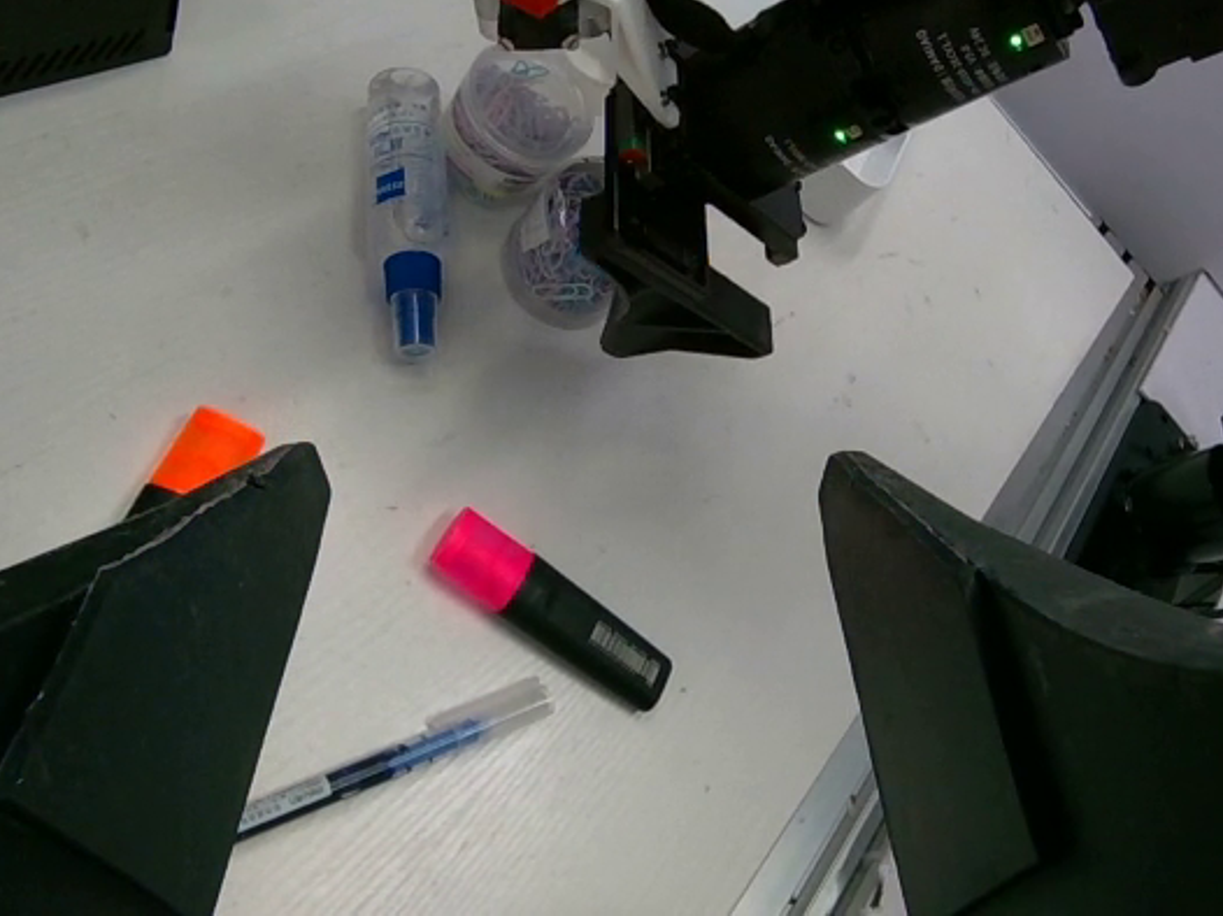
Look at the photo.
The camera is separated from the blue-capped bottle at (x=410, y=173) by 37 cm.
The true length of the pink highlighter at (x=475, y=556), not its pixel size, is 10 cm.
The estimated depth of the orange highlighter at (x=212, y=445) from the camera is 31 cm.
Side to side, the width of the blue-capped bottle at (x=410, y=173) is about 3 cm.
